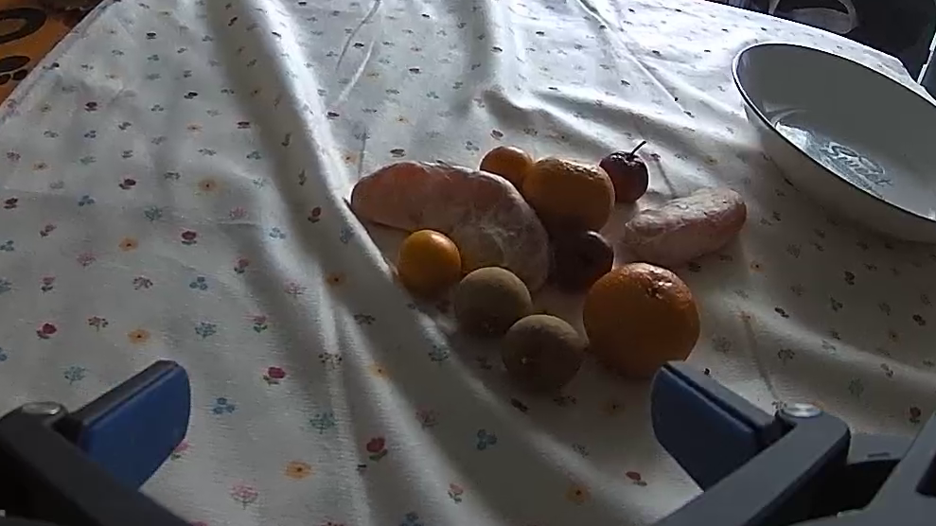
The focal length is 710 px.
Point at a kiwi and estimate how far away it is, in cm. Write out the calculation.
Location: (491, 301)
Opposite edges: (461, 323), (518, 277)
Apparent size = sqrt((518 - 461)**2 + (323 - 277)**2) = 73 px
Actual size ~ 2.6 cm
Depth = focal length * actual size / apparent size = 710 * 2.6 / 73 = 25.3 cm
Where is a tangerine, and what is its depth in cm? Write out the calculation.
Location: (639, 309)
Opposite edges: (590, 343), (691, 292)
Apparent size = sqrt((691 - 590)**2 + (343 - 292)**2) = 113 px
Actual size ~ 4.0 cm
Depth = focal length * actual size / apparent size = 710 * 4.0 / 113 = 25.1 cm
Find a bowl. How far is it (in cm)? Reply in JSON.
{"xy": [865, 143], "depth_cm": 41.1}
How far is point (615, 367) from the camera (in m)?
0.241
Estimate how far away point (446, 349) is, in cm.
24.2
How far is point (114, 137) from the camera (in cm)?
32.6
